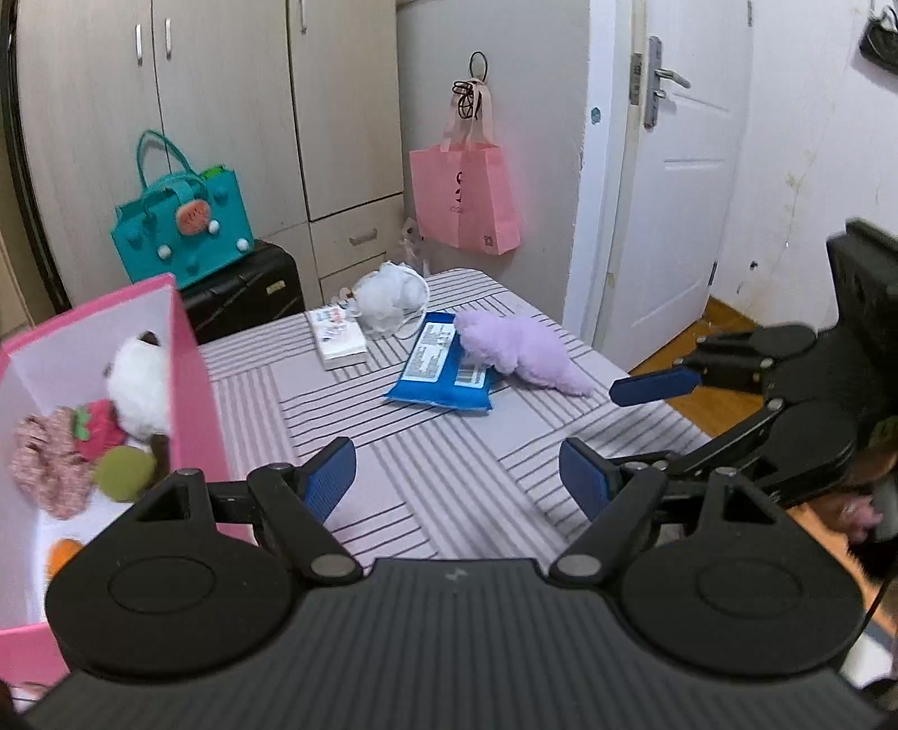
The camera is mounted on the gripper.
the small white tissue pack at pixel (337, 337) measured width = 4.4 centimetres
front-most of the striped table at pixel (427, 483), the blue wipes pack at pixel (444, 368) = the striped table
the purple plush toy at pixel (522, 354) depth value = 32.7 centimetres
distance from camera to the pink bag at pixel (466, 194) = 97.9 centimetres
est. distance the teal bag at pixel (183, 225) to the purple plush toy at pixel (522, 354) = 73.2 centimetres
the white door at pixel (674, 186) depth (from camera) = 96.4 centimetres
